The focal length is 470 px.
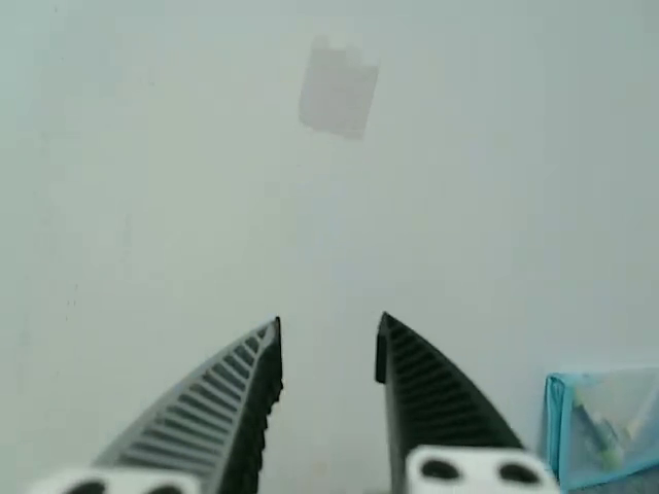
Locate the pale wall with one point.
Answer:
(206, 153)

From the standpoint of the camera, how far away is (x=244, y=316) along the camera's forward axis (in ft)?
1.050

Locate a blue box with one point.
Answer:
(603, 427)
